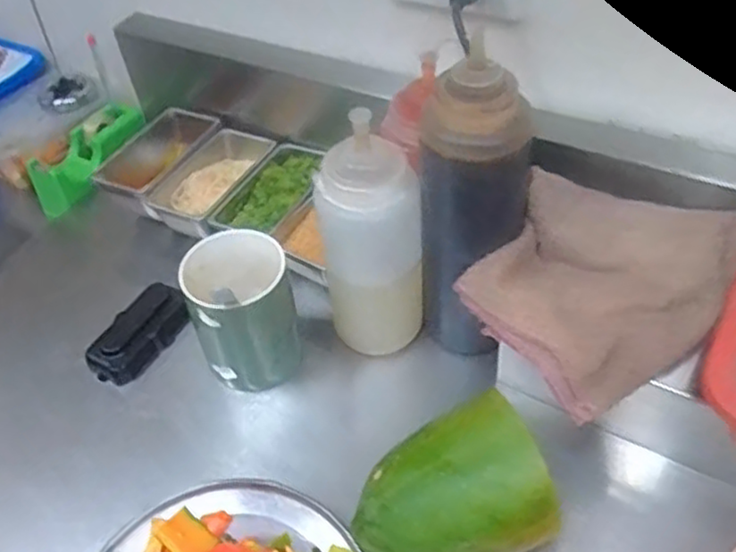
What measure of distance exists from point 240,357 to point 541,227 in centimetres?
27.0

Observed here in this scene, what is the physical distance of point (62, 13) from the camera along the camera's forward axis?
845 mm

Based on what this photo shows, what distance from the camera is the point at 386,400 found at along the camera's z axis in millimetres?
652

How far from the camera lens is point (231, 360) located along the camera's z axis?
60.6 cm

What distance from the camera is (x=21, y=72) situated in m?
0.888

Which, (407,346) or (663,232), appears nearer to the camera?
(663,232)

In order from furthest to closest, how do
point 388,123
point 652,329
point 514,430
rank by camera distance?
point 388,123, point 652,329, point 514,430

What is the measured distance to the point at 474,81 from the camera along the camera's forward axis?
47.0 centimetres

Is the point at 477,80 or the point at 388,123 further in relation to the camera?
the point at 388,123

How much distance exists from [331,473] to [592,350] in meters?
0.278

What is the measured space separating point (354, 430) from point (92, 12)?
1.871 feet

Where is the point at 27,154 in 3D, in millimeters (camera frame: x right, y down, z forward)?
(-399, -143, 836)

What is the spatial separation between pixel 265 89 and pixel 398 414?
0.365 meters

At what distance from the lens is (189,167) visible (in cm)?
73.7

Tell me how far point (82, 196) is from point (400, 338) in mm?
442

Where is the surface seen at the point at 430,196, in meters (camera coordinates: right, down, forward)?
(0.047, -0.059, 0.537)

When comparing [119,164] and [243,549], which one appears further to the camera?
[119,164]

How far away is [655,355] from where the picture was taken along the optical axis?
49.9 cm

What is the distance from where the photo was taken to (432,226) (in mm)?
556

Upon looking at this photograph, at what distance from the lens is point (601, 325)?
19.82 inches

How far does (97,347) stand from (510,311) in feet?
1.217

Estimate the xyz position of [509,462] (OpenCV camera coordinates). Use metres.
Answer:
(0.089, 0.116, 0.447)

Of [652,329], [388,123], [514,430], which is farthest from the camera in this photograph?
[388,123]
